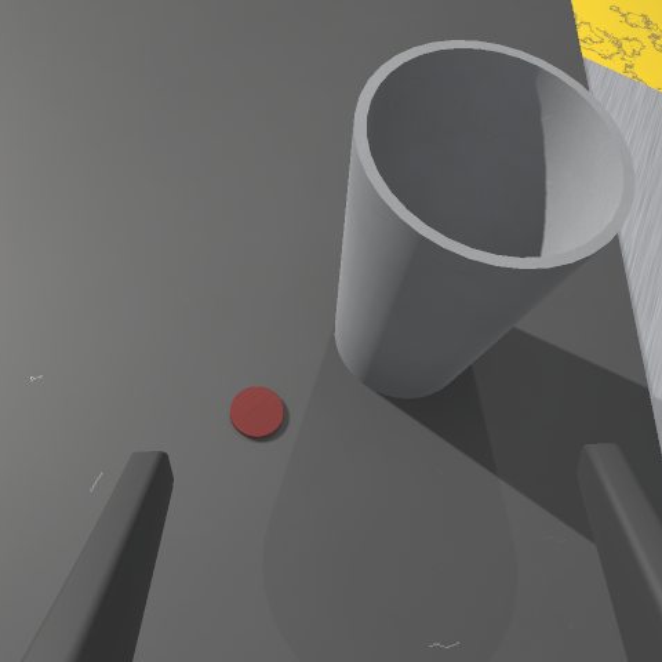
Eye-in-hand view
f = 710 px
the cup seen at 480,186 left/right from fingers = 4 centimetres right
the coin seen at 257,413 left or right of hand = Left
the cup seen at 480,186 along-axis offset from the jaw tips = 11 centimetres
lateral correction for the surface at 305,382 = Left
